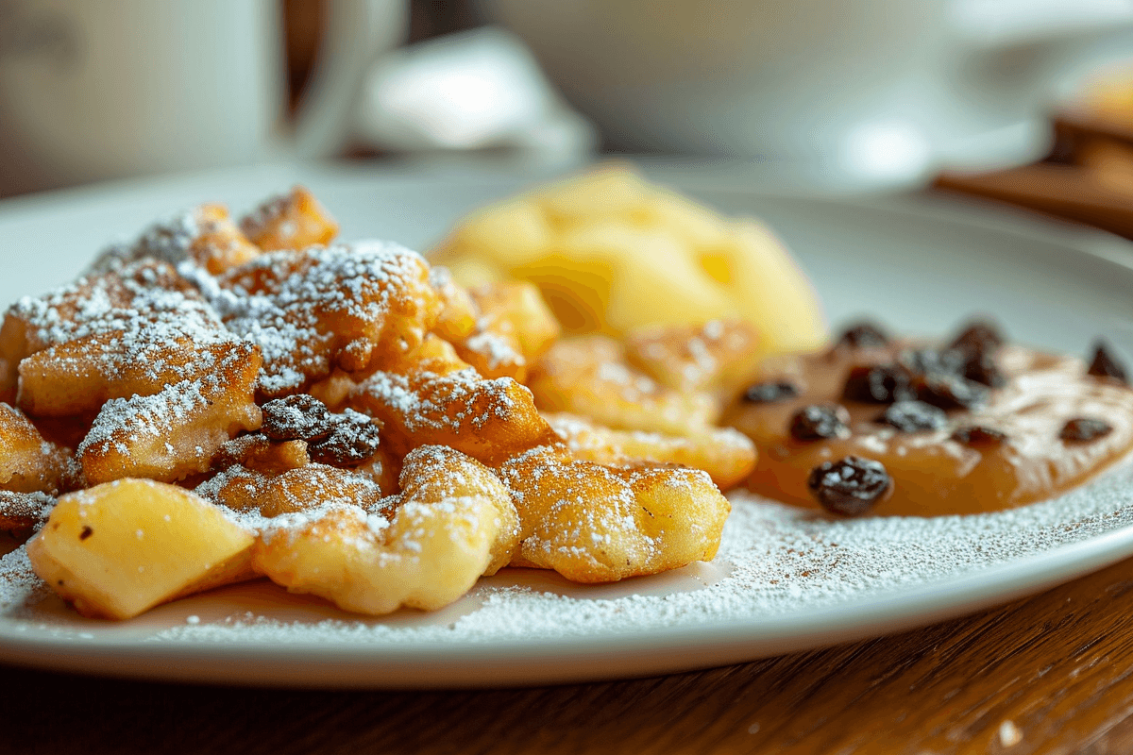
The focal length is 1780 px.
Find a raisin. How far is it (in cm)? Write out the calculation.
Location: (850, 484)
Opposite edges: (808, 487), (891, 482)
Apparent span = sqrt((891 - 808)**2 + (487 - 482)**2) = 83 px
Physical span ~ 1.4 cm
Depth = focal length * physical span / apparent span = 1780 * 1.4 / 83 = 30.0 cm
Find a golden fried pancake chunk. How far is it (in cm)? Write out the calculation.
Location: (396, 540)
Opposite edges: (262, 572), (511, 504)
Apparent span = sqrt((511 - 262)**2 + (572 - 504)**2) = 258 px
Physical span ~ 3.7 cm
Depth = focal length * physical span / apparent span = 1780 * 3.7 / 258 = 25.5 cm
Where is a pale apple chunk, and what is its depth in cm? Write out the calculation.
Location: (136, 546)
Opposite edges: (27, 551), (254, 540)
Apparent span = sqrt((254 - 27)**2 + (551 - 540)**2) = 227 px
Physical span ~ 3.2 cm
Depth = focal length * physical span / apparent span = 1780 * 3.2 / 227 = 25.1 cm
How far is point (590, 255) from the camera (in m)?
0.398
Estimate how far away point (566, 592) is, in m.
0.264
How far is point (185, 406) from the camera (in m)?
0.270
